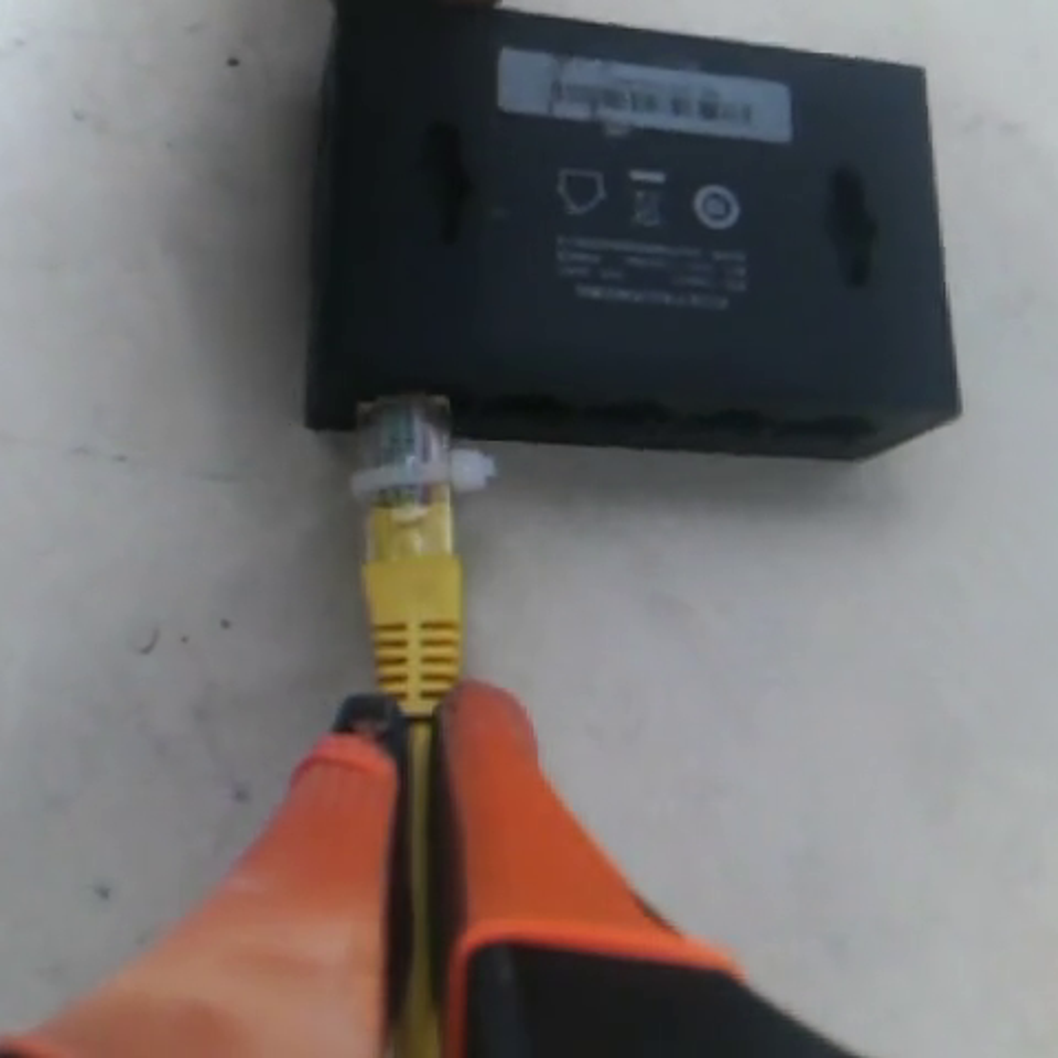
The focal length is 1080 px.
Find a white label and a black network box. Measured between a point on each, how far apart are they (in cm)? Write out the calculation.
White label: at (543, 87), depth ≈ 13.8 cm
Black network box: at (596, 232), depth ≈ 13.4 cm
Gap in the image plane ≈ 2.0 cm
Depth gap = 13.8 - 13.4 = 0.4 cm
Straight-line distance = √(gap in the image plane² + depth gap²) = √(2.0² + 0.4²) = 2.0 cm
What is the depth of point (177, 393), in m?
0.144
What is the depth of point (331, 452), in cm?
14.5
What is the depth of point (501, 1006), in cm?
6.4
